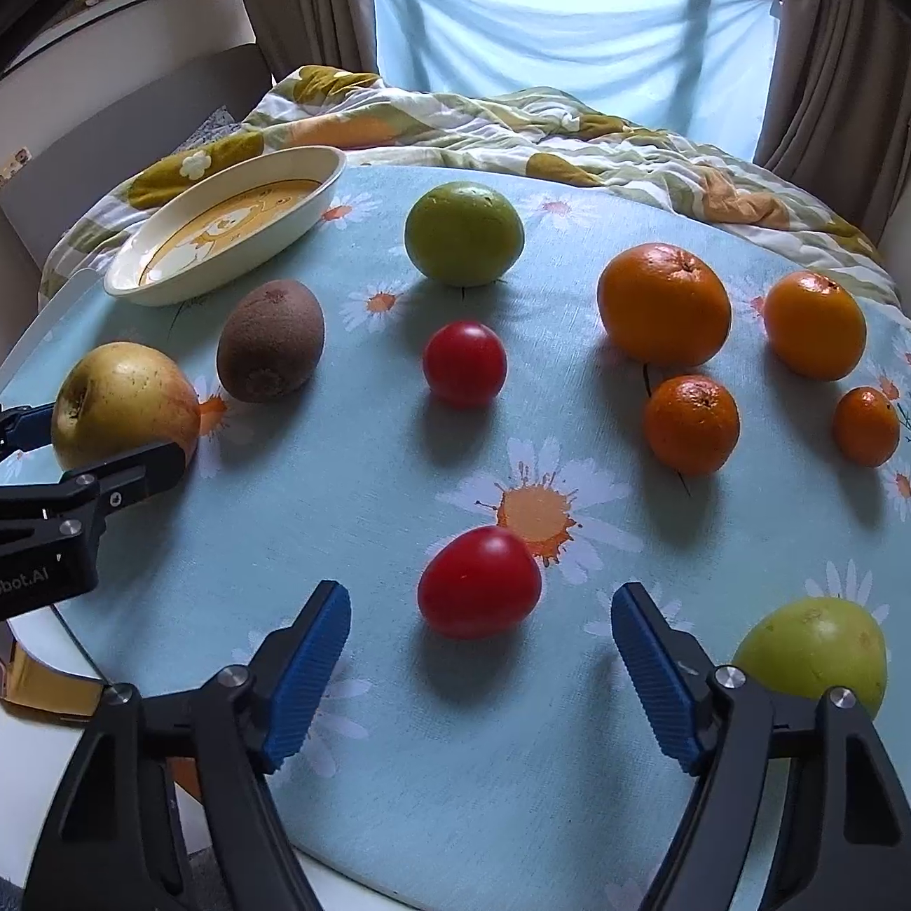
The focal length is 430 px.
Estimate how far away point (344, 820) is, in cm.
9.6
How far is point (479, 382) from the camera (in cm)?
14.9
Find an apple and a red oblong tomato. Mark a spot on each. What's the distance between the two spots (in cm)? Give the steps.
Apple: pixel (122, 400), depth ≈ 11.5 cm
Red oblong tomato: pixel (479, 582), depth ≈ 11.0 cm
Difference in the image plane ≈ 14.0 cm
Depth difference = 11.5 - 11.0 = 0.5 cm
Straight-line distance = √(difference in the image plane² + depth difference²) = √(14.0² + 0.5²) = 14.0 cm
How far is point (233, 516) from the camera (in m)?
0.147
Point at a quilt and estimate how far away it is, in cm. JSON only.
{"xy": [477, 118], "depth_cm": 68.4}
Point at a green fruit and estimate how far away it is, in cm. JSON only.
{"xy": [813, 655], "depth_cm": 7.8}
